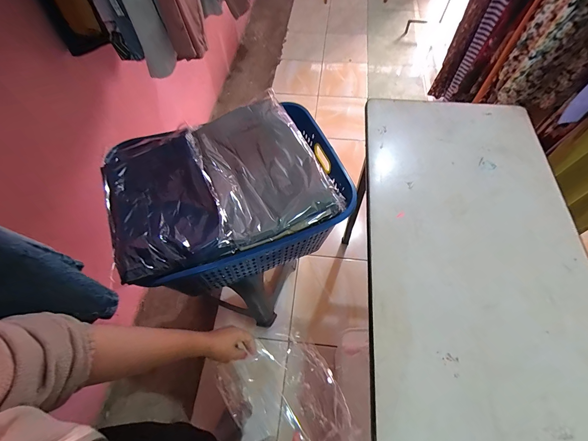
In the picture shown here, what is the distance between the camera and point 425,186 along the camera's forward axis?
0.680 m

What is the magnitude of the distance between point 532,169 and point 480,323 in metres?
0.412

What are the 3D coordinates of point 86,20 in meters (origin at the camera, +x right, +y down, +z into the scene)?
(-0.501, -0.484, 0.688)

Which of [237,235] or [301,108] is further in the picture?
[301,108]

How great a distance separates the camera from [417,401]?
0.484 meters

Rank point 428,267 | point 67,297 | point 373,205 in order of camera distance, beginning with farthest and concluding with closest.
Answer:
point 373,205 > point 428,267 > point 67,297

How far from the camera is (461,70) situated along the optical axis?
130.2cm

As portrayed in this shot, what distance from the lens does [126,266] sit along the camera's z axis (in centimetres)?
54.0

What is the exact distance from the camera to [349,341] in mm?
1111

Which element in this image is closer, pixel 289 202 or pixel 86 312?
pixel 86 312

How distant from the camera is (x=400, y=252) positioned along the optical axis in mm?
615

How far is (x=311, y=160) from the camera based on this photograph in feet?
2.146

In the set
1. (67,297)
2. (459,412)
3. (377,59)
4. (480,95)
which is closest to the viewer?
(67,297)

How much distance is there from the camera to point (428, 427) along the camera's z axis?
46.9 centimetres

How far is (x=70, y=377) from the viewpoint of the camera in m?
0.324

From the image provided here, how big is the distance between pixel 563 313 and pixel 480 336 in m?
0.162

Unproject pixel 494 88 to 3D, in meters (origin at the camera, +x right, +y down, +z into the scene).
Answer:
(0.727, -0.477, 1.031)

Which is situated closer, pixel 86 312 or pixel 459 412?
pixel 86 312

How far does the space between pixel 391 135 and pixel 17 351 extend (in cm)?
80.5

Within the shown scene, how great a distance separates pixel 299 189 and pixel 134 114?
0.841 meters

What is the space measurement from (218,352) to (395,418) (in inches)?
12.78

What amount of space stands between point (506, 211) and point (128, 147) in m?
0.908

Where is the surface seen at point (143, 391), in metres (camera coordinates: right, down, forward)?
(-0.579, 0.658, 1.097)
